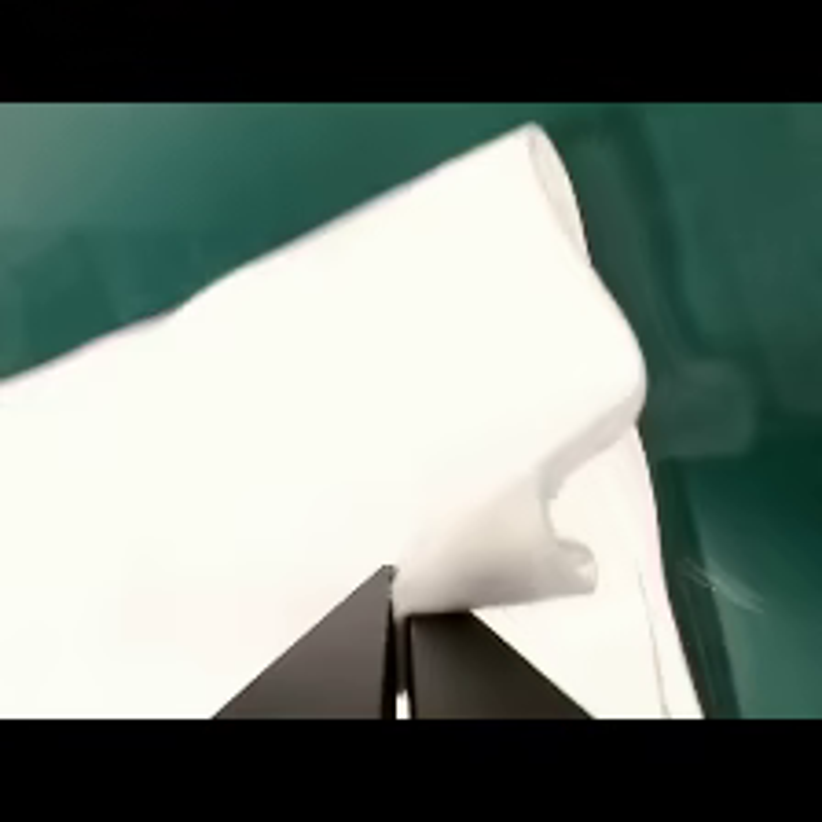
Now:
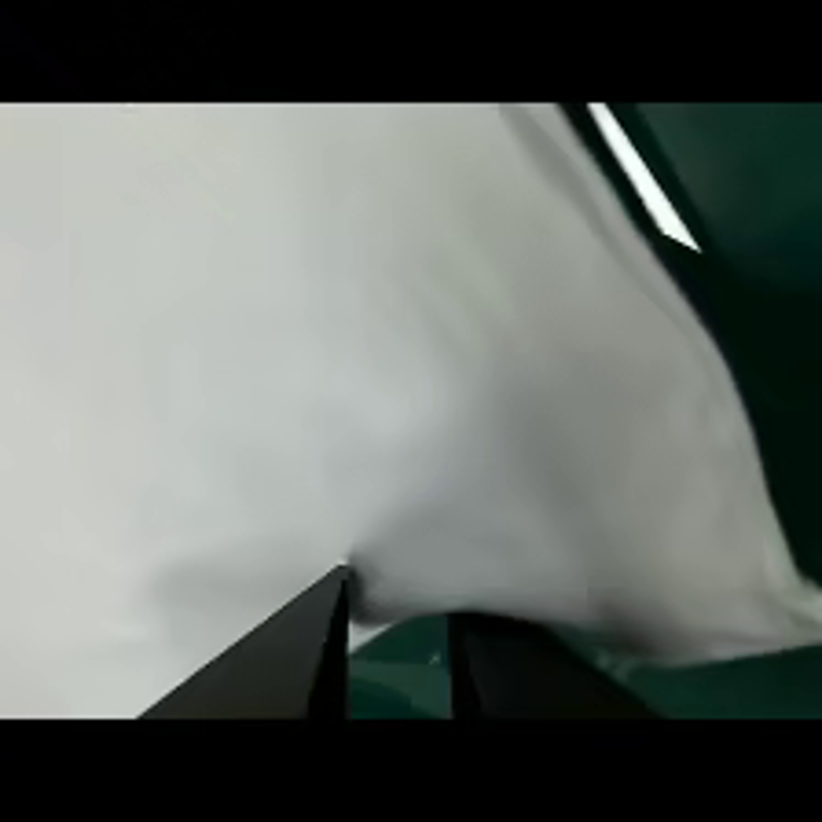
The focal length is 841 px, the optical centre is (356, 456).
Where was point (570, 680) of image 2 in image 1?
on the gripper
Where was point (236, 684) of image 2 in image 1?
on the gripper
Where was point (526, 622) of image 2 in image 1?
on the gripper
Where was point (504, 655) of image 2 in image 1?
on the gripper
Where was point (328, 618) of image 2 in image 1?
on the gripper
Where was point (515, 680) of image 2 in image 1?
on the gripper
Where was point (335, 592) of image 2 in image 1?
on the gripper
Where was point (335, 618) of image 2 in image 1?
on the gripper
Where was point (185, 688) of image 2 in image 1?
on the gripper
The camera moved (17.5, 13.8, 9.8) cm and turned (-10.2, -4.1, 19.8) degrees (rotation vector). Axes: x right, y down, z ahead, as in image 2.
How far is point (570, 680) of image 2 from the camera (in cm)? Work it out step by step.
Same point in image 1: it moves with the camera, so can't triangulate
Estimated depth ≈ 11.5 cm
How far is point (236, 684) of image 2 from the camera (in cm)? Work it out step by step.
Same point in image 1: it moves with the camera, so can't triangulate
Estimated depth ≈ 11.2 cm
